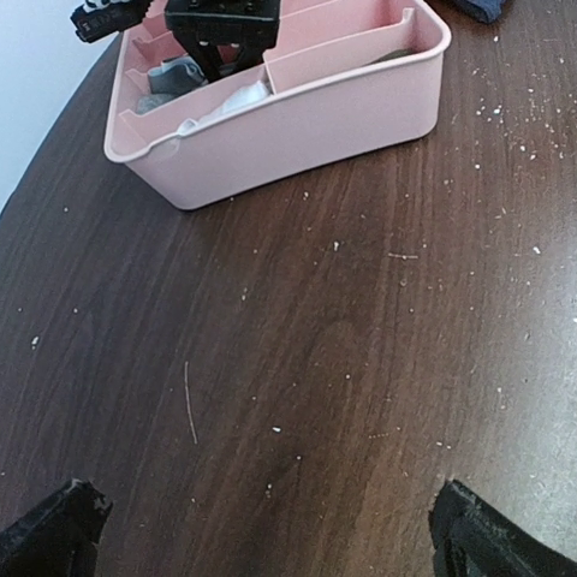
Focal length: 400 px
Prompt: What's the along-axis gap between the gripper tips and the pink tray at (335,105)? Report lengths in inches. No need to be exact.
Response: Roughly 7 inches.

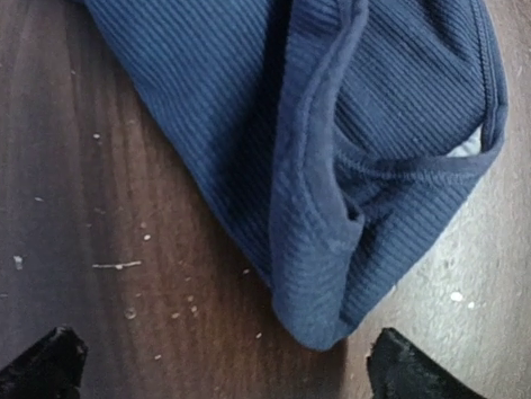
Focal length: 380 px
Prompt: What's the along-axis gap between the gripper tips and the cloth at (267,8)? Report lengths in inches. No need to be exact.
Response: Roughly 2 inches.

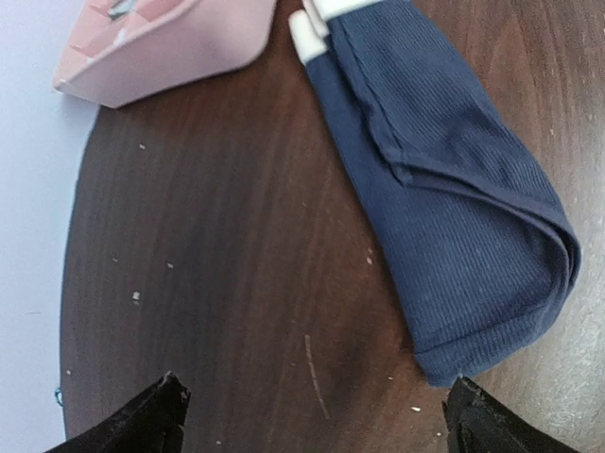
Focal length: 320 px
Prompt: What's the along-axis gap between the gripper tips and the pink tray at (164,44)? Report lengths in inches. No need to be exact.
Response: Roughly 6 inches.

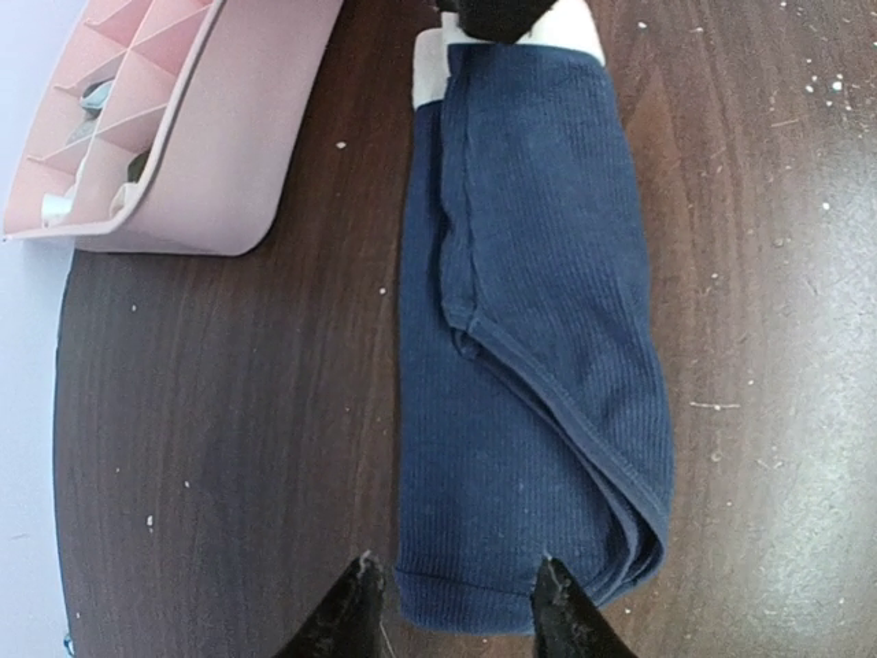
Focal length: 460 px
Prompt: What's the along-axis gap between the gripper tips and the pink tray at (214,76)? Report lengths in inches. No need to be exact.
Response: Roughly 5 inches.

